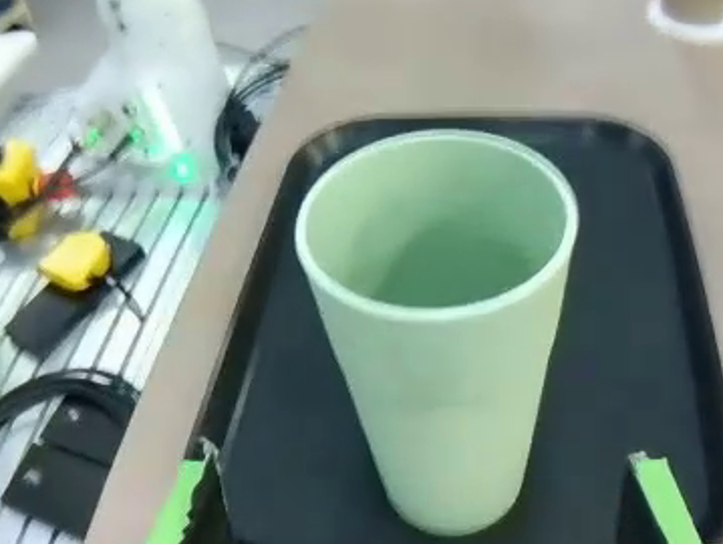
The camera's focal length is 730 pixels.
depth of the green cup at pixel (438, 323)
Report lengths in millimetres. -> Approximately 196 millimetres
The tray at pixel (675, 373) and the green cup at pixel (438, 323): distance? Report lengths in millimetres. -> Approximately 216 millimetres
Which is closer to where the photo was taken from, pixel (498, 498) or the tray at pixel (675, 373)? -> Pixel (498, 498)
